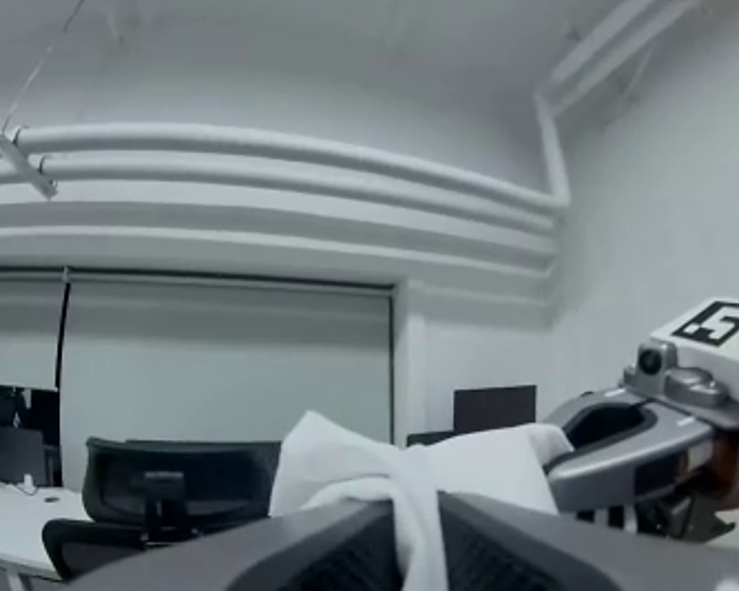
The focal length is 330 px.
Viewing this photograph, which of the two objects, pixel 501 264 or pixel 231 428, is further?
pixel 501 264

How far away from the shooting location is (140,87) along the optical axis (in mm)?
1500

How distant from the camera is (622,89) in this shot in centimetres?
150.3

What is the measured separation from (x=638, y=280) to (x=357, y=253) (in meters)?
1.448

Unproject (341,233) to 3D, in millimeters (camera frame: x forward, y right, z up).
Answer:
(1667, -138, 309)

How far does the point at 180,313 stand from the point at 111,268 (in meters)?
0.449

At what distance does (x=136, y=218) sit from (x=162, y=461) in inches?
56.05

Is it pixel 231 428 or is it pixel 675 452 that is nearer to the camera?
pixel 675 452

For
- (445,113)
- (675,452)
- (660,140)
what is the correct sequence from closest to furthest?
(675,452) → (660,140) → (445,113)

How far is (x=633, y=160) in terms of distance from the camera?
1.461 m

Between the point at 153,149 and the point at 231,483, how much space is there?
1116 mm

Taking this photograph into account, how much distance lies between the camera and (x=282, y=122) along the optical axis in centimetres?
163.9

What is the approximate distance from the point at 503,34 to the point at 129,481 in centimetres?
254.8

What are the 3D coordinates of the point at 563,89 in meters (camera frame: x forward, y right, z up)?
(1.587, 1.054, 1.200)

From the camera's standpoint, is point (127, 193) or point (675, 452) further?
point (127, 193)

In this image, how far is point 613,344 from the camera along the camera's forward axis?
1488 mm

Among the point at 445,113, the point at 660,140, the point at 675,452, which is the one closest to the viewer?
the point at 675,452

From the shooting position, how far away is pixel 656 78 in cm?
130.3

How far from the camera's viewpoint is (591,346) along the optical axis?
1614mm

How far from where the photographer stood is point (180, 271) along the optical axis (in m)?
1.621

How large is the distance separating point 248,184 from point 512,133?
1714mm

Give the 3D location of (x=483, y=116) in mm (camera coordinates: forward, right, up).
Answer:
(1997, 712, 1182)

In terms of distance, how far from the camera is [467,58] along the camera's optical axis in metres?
1.880
